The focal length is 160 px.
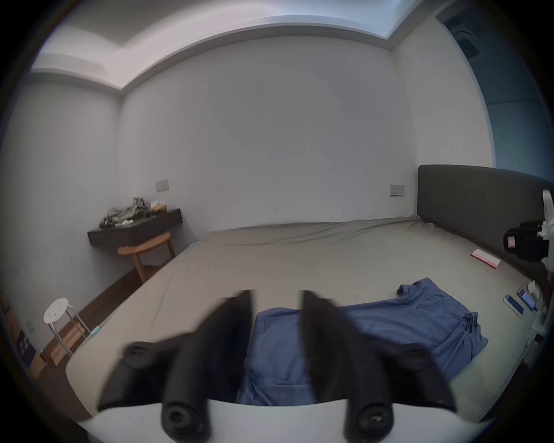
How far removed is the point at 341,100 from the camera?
1.051 m

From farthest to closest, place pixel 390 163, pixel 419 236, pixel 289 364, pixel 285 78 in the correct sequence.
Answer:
pixel 390 163, pixel 285 78, pixel 419 236, pixel 289 364

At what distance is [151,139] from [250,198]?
125.0 centimetres

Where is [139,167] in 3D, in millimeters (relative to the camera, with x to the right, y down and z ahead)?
(-1481, -586, 1288)

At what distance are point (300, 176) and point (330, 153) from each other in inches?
12.10

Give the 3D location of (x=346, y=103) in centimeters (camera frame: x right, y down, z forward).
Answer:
(57.8, -99.5, 105.3)

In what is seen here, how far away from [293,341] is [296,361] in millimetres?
63

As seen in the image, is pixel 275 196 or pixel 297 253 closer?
pixel 297 253

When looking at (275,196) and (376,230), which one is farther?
(275,196)

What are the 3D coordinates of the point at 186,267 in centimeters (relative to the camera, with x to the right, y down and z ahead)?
(-50.1, 24.8, 79.2)

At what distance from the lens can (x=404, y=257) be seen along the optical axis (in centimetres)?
64.9

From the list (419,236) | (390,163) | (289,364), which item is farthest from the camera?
(390,163)

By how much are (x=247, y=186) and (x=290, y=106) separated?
0.757 metres

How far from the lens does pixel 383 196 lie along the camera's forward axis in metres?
1.241

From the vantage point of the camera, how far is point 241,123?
1.159 metres

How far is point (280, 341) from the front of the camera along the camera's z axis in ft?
1.184

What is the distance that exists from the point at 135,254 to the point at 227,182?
0.890 metres

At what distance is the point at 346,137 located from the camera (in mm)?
1140

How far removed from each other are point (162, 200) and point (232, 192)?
30.17 inches

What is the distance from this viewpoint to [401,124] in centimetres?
104.3

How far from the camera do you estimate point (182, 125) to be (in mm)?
1171

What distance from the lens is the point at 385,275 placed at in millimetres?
560

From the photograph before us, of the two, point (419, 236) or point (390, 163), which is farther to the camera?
point (390, 163)
